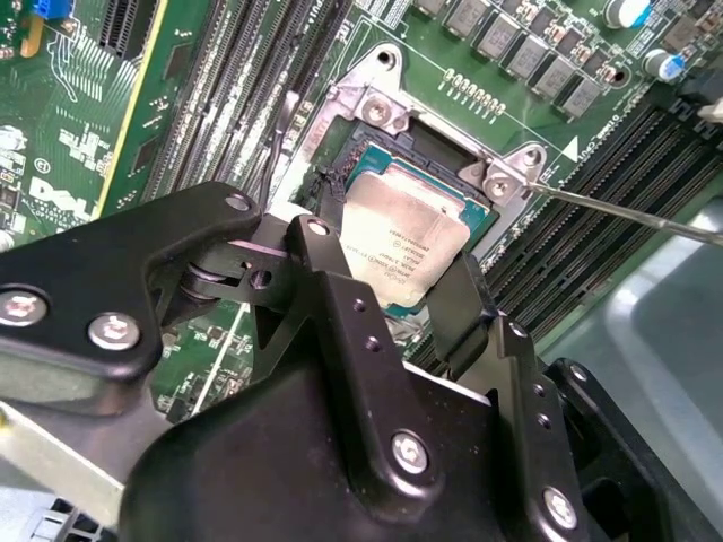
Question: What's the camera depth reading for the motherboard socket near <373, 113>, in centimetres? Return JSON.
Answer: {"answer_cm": 13.6}

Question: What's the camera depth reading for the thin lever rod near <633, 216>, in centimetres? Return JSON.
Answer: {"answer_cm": 10.5}

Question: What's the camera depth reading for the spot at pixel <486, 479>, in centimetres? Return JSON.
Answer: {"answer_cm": 7.6}

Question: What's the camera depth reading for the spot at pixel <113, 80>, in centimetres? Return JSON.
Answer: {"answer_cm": 13.6}

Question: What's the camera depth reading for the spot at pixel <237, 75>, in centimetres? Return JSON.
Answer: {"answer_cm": 13.2}

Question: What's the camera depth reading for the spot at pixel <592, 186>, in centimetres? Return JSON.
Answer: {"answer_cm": 14.8}

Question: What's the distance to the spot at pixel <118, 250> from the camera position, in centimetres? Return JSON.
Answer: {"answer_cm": 7.7}

